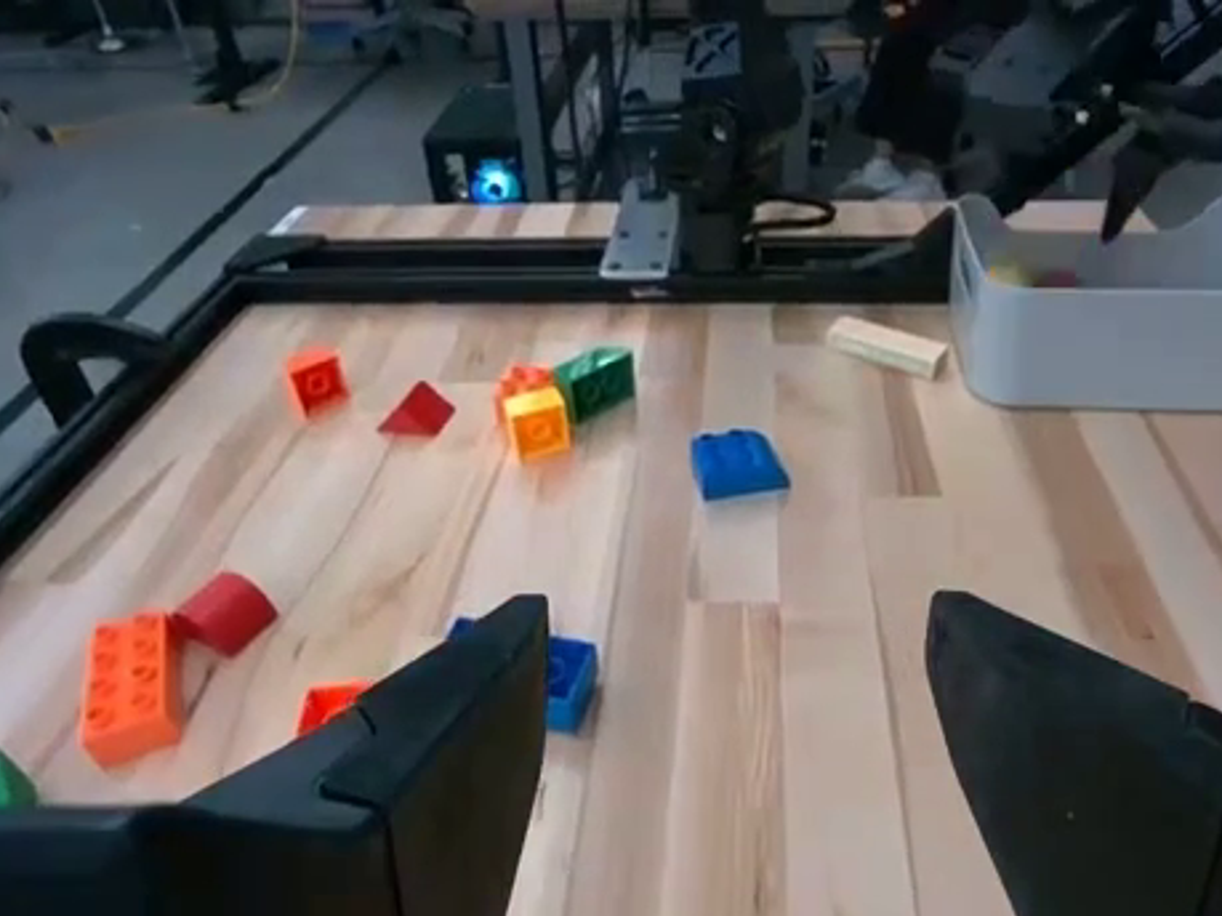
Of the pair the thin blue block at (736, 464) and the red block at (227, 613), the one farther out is the thin blue block.
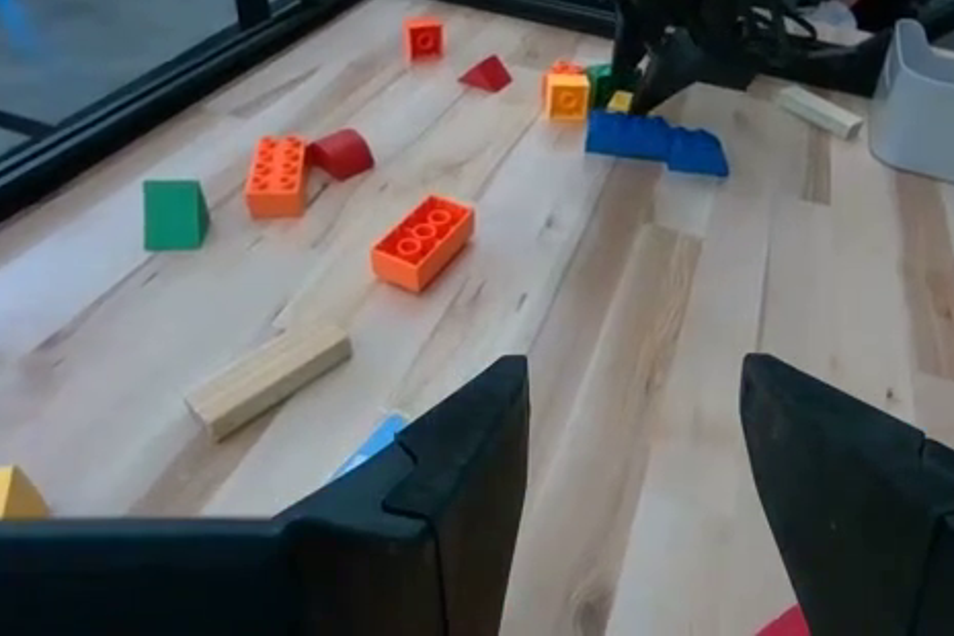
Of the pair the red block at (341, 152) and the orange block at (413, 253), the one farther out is the red block.
